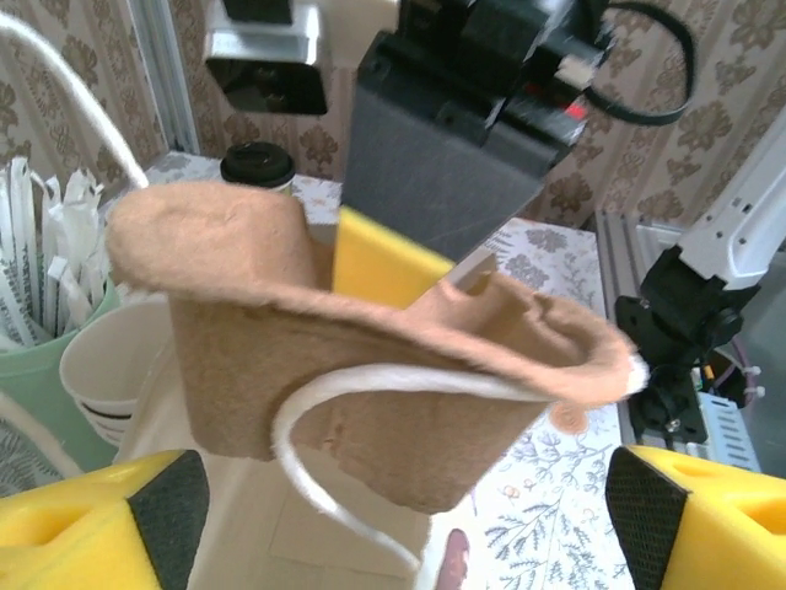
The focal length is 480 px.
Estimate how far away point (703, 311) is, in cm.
43.2
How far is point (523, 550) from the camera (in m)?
0.39
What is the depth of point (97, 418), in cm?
29.2
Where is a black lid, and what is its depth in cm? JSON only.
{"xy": [263, 165], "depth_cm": 56.1}
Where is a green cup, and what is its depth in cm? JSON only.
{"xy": [31, 384], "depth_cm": 31.7}
